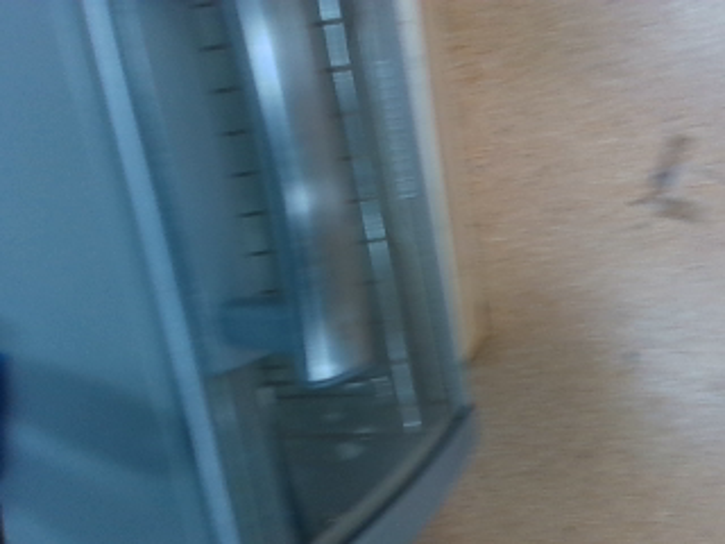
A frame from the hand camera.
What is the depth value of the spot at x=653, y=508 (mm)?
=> 411 millimeters
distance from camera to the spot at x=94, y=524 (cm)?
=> 23 centimeters
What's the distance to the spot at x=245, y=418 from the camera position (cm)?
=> 22 centimeters
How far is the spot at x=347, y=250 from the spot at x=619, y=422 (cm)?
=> 29 centimeters
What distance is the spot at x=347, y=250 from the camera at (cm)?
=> 18 centimeters
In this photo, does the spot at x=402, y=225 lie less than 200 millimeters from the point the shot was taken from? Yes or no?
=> No
